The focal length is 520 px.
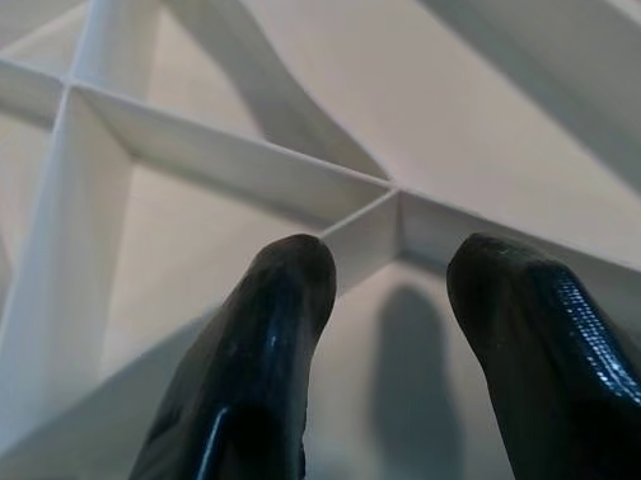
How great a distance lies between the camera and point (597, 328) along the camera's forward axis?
0.063 metres

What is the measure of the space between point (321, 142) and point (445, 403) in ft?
0.238

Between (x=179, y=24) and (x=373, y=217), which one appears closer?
(x=373, y=217)

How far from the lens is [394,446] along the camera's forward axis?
10.5 cm

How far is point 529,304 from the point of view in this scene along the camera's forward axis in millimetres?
68

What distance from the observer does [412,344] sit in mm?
112

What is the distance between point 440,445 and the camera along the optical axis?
0.103 metres

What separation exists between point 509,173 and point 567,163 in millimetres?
16

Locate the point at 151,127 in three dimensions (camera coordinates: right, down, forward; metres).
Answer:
(-0.047, -0.032, 0.147)

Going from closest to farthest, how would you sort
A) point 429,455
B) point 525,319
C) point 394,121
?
point 525,319 → point 429,455 → point 394,121

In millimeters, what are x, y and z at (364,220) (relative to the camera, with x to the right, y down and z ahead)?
(10, -4, 114)

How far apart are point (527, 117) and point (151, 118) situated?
10.4cm

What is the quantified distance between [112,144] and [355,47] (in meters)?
0.077

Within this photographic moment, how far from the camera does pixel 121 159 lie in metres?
0.153

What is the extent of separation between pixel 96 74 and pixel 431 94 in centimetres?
9.9

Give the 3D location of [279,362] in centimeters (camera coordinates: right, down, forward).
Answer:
(-0.5, 1.5, 6.5)

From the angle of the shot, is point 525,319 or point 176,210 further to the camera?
point 176,210

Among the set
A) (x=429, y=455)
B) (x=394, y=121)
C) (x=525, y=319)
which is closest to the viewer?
(x=525, y=319)

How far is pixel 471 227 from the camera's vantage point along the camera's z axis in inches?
4.75

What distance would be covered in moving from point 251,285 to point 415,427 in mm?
51

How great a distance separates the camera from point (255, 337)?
0.067 m

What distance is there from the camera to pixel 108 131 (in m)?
0.152

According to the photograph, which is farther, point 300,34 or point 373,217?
point 300,34
